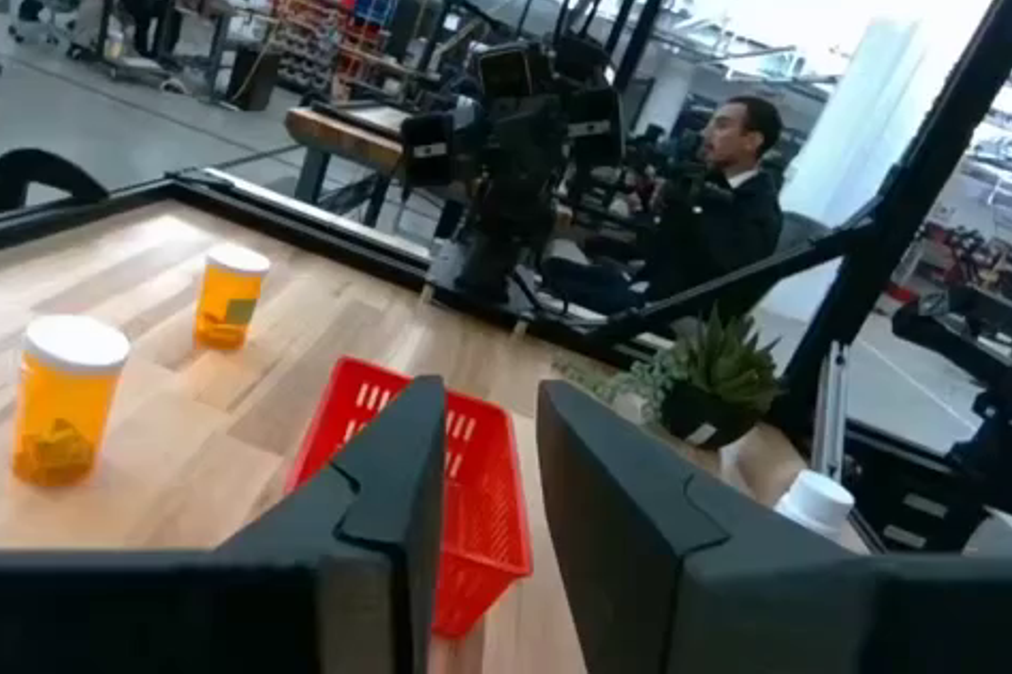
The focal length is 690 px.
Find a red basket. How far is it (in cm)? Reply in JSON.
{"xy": [485, 536], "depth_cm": 36.6}
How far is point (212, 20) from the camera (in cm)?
448.8
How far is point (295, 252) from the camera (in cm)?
76.1
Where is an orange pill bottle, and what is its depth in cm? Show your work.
Pixel: (73, 361)
Edges: (41, 485), (83, 318)
Apparent size = √((83 - 41)² + (485 - 318)²) = 172 px
Physical size ≈ 8.2 cm
Depth = focal length · physical size / apparent size = 690 · 8.2 / 172 = 32.9 cm
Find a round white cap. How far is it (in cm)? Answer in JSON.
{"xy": [233, 257], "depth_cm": 49.4}
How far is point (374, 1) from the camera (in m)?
3.949
